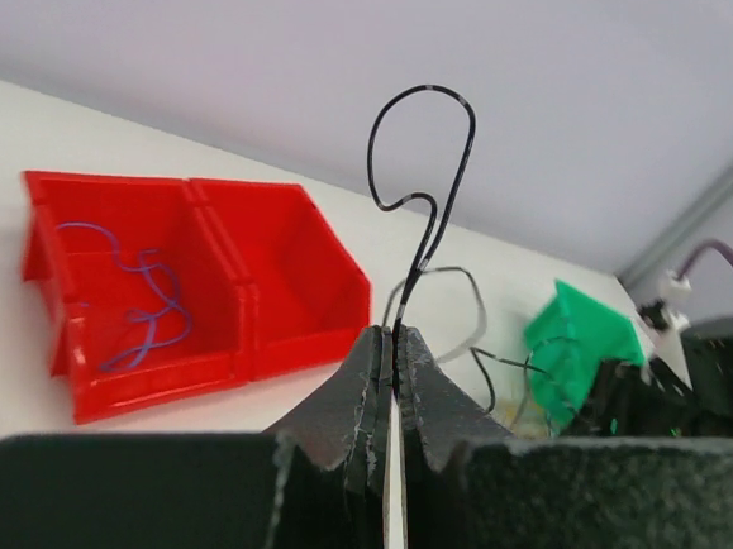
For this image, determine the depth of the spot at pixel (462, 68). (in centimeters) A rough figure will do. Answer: 69 cm
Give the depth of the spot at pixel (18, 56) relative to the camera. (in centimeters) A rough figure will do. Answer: 60 cm
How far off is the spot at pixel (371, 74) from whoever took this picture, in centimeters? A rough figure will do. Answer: 68 cm
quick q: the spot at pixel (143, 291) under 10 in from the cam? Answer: nope
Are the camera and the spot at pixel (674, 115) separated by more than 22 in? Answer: yep
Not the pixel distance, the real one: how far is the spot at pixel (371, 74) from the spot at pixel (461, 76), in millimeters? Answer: 118 mm
